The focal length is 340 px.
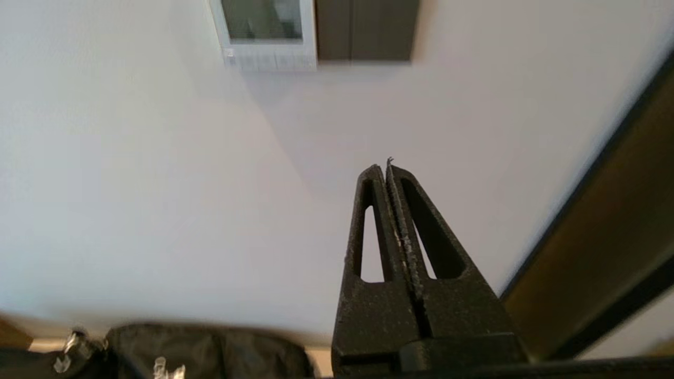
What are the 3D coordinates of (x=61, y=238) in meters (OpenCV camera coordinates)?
(-0.390, 0.064, 0.471)

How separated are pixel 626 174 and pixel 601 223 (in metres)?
0.085

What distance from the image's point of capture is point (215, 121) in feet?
1.136

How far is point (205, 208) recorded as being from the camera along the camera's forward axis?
0.429 m

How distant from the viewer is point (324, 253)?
485 mm

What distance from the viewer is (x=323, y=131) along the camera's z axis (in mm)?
352

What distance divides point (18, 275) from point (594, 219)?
0.848 meters

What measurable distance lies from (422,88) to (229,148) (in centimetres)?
20.9

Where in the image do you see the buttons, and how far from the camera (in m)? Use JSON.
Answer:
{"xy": [271, 62], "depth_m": 0.295}

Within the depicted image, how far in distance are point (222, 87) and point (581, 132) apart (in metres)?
0.365

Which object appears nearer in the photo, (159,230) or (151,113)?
(151,113)

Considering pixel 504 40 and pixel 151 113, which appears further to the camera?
pixel 151 113

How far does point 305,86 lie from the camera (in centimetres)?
31.8

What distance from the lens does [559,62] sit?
11.71 inches

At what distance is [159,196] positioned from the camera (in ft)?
1.367

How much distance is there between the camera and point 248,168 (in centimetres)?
38.6

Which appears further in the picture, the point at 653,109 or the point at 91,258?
the point at 91,258

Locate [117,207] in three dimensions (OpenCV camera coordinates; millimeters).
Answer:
(-284, 18, 429)
